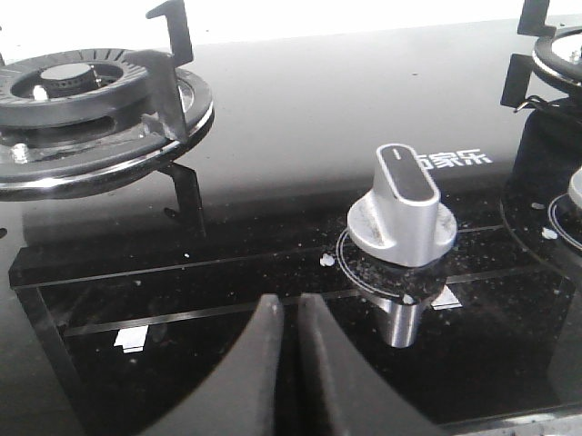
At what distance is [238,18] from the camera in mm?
537

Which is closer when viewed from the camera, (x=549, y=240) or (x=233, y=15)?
(x=549, y=240)

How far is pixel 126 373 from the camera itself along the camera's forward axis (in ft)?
0.491

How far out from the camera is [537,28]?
0.393 m

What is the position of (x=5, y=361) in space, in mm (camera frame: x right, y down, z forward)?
(-98, 56, 156)

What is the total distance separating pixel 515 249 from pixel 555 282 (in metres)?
0.021

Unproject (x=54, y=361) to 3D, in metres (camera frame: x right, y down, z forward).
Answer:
(-0.081, 0.056, 0.155)

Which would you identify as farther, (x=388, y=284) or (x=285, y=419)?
(x=388, y=284)

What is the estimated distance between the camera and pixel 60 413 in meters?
0.139

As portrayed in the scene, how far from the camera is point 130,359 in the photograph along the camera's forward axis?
15.5 cm

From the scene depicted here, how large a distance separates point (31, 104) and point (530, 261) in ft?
0.888

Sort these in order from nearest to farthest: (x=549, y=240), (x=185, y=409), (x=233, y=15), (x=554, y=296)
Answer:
(x=185, y=409) → (x=554, y=296) → (x=549, y=240) → (x=233, y=15)

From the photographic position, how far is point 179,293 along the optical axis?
0.179 meters

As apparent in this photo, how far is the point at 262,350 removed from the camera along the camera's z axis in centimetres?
8.1

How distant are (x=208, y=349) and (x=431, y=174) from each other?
15.2 cm

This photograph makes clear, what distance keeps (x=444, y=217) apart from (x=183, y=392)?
0.380 feet

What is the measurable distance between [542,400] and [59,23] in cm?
57.7

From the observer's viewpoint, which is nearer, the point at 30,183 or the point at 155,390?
the point at 155,390

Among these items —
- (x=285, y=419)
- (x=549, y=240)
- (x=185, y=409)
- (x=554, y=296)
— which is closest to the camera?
(x=185, y=409)

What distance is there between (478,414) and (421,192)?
7.2cm

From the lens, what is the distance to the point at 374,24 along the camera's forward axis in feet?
1.748

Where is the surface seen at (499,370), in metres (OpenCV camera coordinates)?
(0.066, 0.054, 0.144)

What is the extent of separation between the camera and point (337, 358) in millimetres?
76
